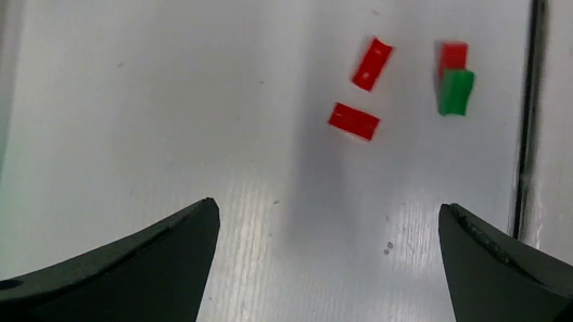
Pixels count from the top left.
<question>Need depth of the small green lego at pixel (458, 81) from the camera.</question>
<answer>about 0.276m</answer>
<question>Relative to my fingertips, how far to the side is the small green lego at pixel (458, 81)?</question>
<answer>right by 0.078m</answer>
